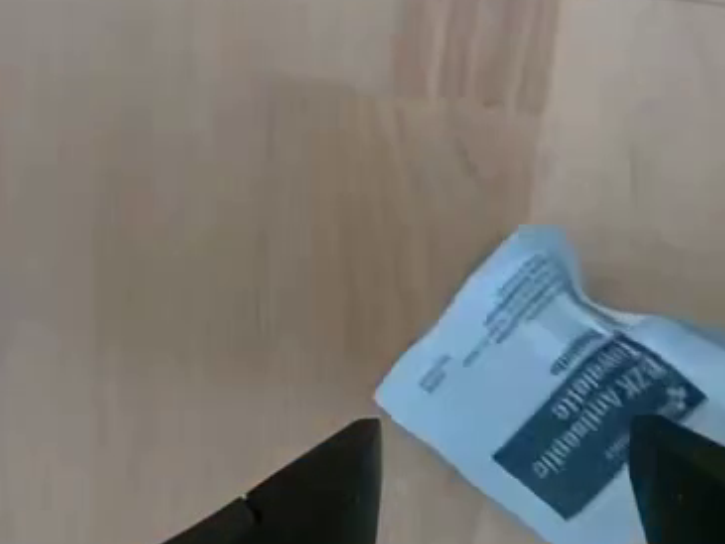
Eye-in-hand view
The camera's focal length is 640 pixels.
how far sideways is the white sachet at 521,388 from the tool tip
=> 3 millimetres right
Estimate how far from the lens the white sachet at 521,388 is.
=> 111 millimetres
